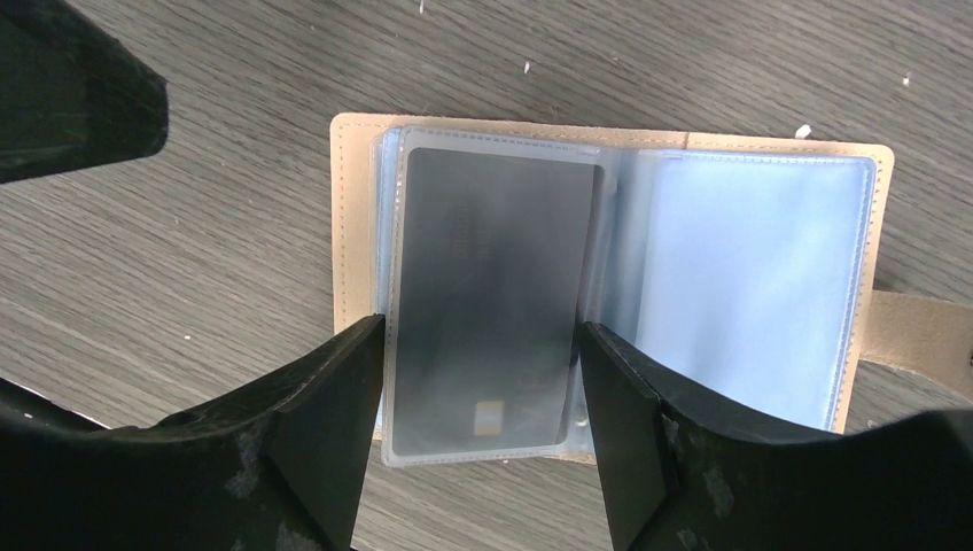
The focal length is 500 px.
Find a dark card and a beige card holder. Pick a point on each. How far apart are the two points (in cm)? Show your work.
Dark card: pixel (498, 209), depth ~ 13.6 cm
Beige card holder: pixel (910, 330), depth ~ 14.7 cm
Offset in the image plane ~ 12.9 cm
Depth offset = 14.7 - 13.6 = 1.1 cm
Total distance = sqrt(offset in the image plane**2 + depth offset**2) = sqrt(12.9**2 + 1.1**2) = 12.9 cm
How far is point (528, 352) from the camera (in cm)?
14.6
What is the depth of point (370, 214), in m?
0.151
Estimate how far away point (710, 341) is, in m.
0.145
